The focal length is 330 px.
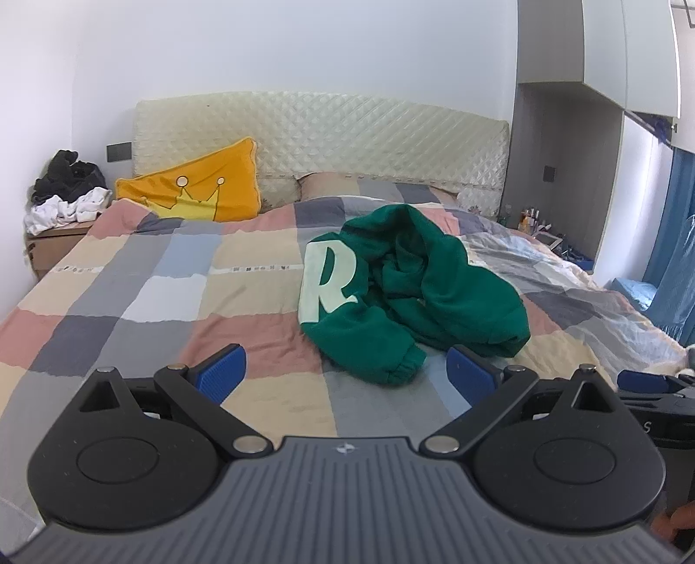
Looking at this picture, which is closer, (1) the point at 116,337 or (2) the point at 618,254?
(1) the point at 116,337

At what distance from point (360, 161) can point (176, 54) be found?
1057 millimetres

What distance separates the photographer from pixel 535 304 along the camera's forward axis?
772mm

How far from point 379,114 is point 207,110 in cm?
76.8

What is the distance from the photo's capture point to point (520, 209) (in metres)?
1.67

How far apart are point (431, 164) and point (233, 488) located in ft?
5.12

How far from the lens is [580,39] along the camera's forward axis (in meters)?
0.86

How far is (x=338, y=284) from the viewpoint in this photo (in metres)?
0.61

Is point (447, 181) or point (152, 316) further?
point (447, 181)

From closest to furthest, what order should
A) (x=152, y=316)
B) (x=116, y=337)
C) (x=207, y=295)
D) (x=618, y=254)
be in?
(x=116, y=337) < (x=152, y=316) < (x=207, y=295) < (x=618, y=254)

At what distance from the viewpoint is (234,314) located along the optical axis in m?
0.64

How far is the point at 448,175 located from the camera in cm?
148.7

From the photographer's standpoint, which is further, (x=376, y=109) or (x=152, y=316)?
(x=376, y=109)

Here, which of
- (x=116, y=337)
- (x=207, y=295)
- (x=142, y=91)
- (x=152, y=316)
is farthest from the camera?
(x=142, y=91)

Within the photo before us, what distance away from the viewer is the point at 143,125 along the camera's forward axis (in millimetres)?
1185

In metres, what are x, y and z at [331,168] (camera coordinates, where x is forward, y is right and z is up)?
(1.400, -0.087, 0.464)

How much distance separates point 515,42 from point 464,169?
86.3 centimetres

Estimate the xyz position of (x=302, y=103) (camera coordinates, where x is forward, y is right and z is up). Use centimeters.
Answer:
(128.8, -21.1, 74.5)

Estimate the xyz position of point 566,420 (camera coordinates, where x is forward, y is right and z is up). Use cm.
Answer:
(6.2, 5.3, -3.6)

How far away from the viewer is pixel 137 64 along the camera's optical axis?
1101 mm

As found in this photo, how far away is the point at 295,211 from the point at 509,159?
1.19 meters

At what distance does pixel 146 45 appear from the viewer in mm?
1065

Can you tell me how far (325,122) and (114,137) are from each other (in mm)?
1090
